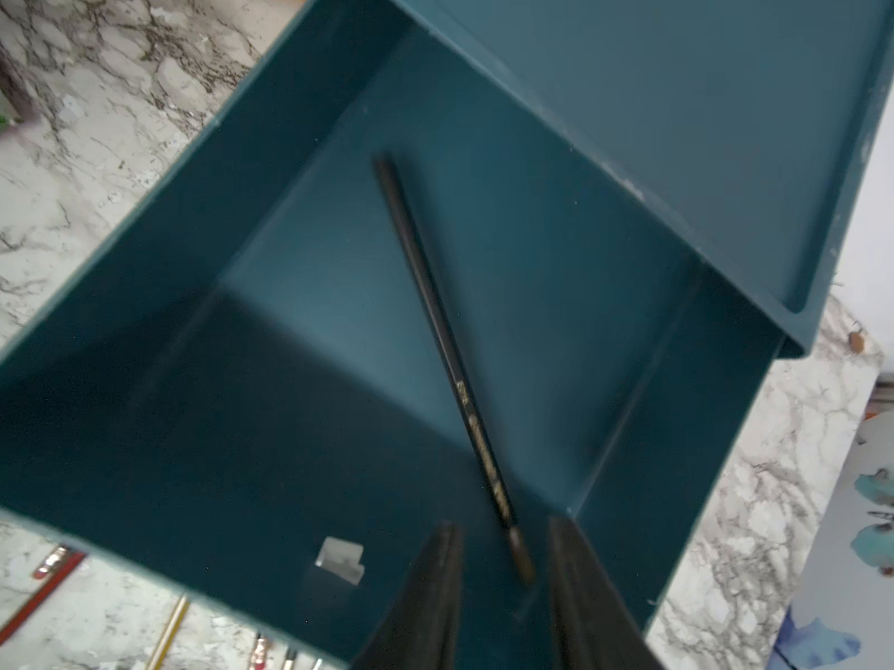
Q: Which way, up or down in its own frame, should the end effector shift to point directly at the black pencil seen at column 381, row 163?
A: Up.
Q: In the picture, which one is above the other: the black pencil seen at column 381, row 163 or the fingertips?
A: The black pencil seen at column 381, row 163.
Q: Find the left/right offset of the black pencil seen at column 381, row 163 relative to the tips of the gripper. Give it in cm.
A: Left 4.7 centimeters.
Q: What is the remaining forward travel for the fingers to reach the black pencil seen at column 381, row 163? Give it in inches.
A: 4.0 inches.
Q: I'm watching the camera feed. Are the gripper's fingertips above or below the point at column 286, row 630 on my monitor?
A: Above.
